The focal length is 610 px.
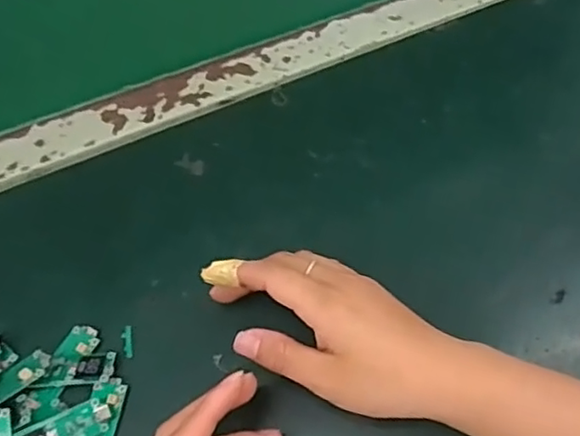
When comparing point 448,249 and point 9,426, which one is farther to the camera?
point 448,249

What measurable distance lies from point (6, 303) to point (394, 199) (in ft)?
0.825

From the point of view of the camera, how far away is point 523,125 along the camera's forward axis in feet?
1.403

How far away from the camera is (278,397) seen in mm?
361

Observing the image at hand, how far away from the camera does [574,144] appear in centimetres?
42.0

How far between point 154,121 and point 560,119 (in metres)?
0.300

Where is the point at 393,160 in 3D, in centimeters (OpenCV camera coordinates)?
(7.4, -4.1, 42.3)

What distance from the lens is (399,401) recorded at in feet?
1.017

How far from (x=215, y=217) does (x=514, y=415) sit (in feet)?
0.746

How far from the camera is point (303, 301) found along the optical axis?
0.324 m

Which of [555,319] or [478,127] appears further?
[478,127]

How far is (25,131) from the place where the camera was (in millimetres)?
474

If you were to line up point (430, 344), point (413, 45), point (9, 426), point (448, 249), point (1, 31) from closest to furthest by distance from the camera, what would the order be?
point (430, 344) → point (9, 426) → point (448, 249) → point (413, 45) → point (1, 31)

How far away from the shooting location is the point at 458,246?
396mm

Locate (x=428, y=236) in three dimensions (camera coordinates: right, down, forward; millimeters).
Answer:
(93, 12, 399)

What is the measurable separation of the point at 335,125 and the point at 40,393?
24.7 centimetres

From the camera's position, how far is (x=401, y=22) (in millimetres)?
481

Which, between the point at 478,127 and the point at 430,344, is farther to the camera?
the point at 478,127

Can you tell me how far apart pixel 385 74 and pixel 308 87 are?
59 millimetres

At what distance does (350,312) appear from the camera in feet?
1.037

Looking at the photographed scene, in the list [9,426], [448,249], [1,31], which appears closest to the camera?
[9,426]

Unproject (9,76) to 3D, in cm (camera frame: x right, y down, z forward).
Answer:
(-23.0, -12.0, 54.5)

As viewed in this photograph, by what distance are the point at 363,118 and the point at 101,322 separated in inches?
8.60
